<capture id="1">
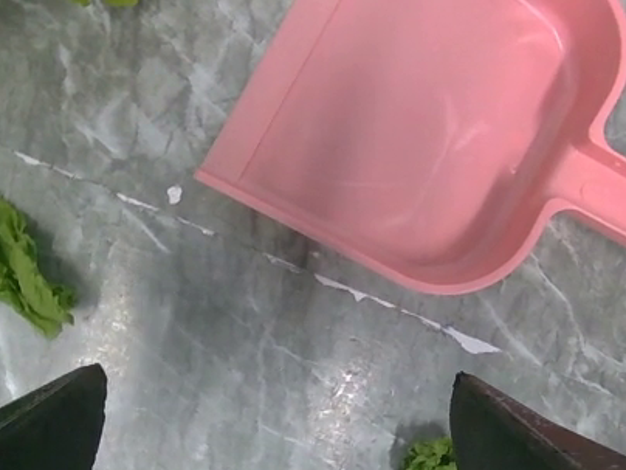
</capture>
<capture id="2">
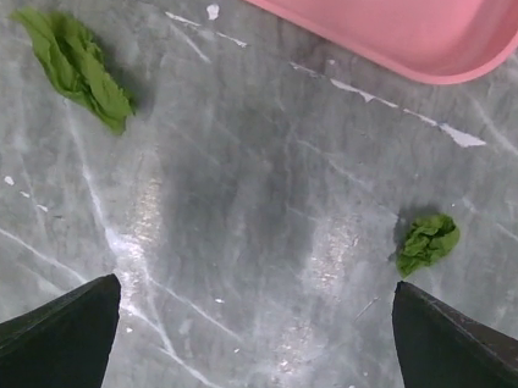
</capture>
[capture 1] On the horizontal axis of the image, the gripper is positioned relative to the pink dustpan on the left.
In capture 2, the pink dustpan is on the right.
